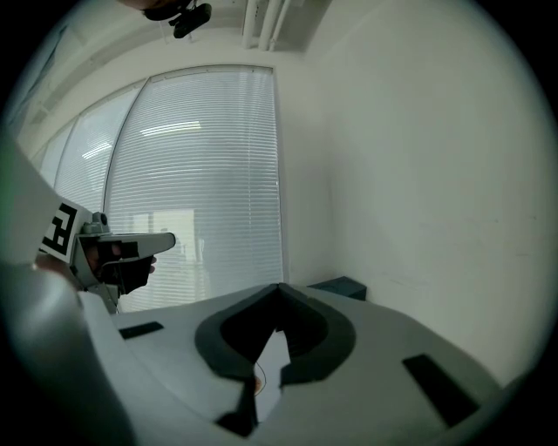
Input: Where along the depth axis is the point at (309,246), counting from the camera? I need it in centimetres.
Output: around 66.3 cm
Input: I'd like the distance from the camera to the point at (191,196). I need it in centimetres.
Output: around 57.4 cm
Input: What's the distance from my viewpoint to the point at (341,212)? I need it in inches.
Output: around 24.5 in
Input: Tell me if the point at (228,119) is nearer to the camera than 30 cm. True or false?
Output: false
